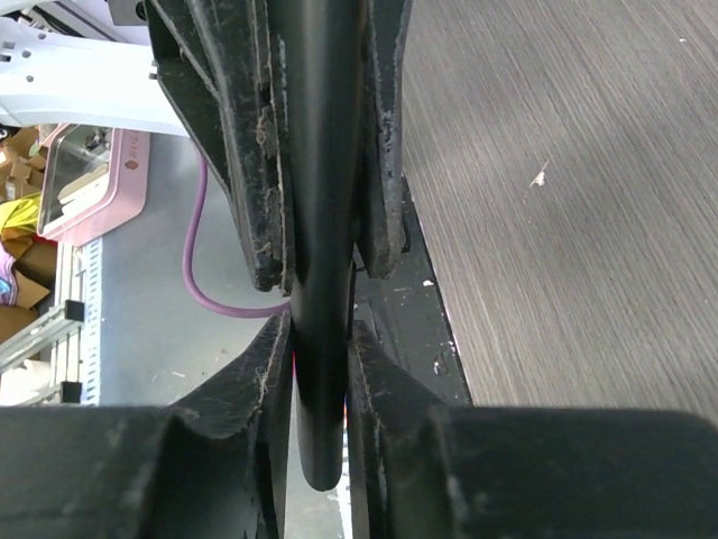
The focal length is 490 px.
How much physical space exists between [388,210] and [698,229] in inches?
11.58

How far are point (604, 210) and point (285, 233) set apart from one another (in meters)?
0.31

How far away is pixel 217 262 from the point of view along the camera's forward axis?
53.9 cm

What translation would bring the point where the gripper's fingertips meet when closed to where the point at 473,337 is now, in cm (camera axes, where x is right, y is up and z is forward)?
(9.7, -3.3, 21.8)

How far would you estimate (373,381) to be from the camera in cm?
9.2

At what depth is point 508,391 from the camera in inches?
13.57

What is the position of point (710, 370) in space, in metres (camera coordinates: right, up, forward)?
(0.202, -0.058, 0.290)

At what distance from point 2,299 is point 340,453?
105.45 inches

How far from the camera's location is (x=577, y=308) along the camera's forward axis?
336 mm

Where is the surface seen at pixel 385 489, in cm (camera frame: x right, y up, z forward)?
(0.3, -2.5, 5.6)

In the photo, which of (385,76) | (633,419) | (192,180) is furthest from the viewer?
(192,180)

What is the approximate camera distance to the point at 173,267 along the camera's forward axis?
1.908 feet

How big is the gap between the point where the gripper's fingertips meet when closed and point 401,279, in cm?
26.7

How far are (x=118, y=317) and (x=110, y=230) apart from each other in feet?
0.47

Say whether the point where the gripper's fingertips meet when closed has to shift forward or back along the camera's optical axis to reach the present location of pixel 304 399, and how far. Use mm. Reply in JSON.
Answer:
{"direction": "back", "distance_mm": 24}

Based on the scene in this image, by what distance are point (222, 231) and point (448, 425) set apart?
0.54 meters

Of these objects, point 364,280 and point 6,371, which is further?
point 6,371

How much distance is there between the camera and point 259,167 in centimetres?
9.0

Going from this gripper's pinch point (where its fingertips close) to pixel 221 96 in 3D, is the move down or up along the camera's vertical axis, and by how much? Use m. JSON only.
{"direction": "up", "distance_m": 0.049}

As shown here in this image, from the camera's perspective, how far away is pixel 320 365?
0.12 metres

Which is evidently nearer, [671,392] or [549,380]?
[671,392]

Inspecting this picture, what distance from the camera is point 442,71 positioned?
1.464 ft

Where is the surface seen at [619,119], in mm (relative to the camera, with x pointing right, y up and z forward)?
(184, 106, 353)

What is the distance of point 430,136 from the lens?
436mm

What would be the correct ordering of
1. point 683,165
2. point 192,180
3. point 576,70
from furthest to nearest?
1. point 192,180
2. point 576,70
3. point 683,165

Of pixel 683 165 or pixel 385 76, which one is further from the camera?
pixel 683 165

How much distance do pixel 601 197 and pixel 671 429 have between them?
0.35 metres
